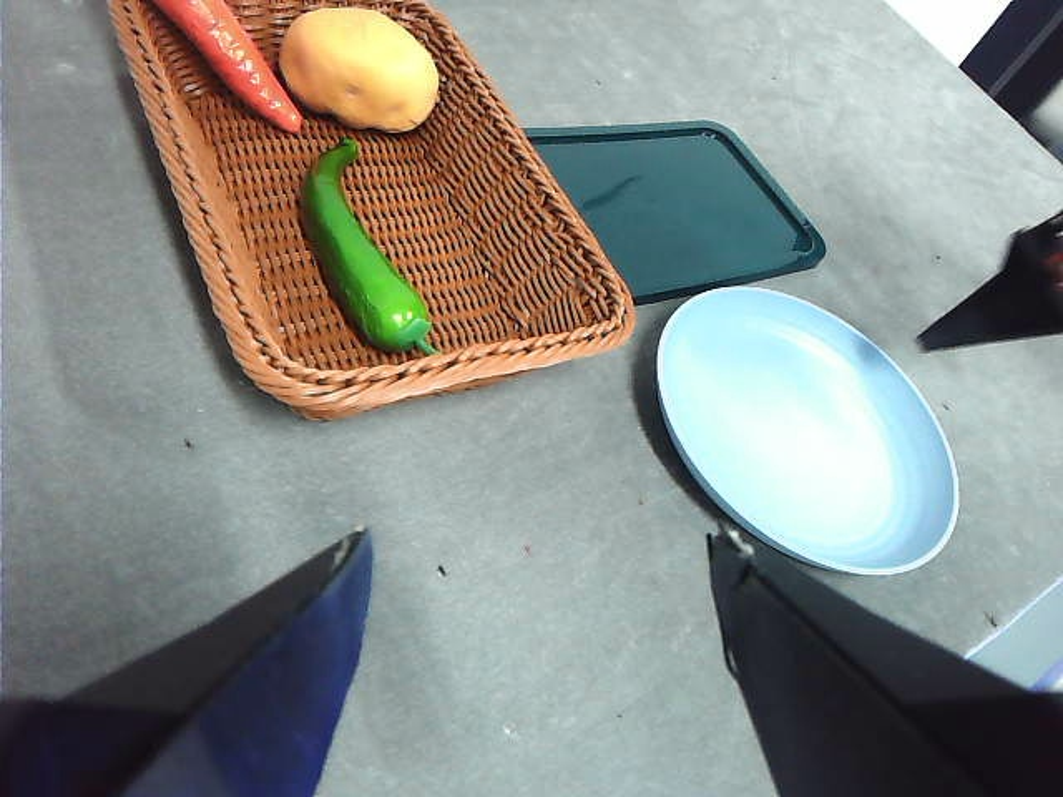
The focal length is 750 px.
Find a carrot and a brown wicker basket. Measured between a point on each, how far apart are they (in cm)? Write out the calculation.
Carrot: at (228, 48), depth ≈ 40.4 cm
Brown wicker basket: at (533, 215), depth ≈ 42.1 cm
Gap across the image ≈ 18.3 cm
Depth gap = 42.1 − 40.4 = 1.7 cm
Total distance = √(gap across the image² + depth gap²) = √(18.3² + 1.7²) = 18.4 cm
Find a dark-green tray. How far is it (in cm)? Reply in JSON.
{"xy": [673, 198], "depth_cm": 56.2}
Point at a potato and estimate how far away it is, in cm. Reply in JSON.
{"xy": [361, 65], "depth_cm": 42.3}
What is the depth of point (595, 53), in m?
0.654
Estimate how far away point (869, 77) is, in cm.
83.4
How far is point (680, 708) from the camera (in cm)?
33.7
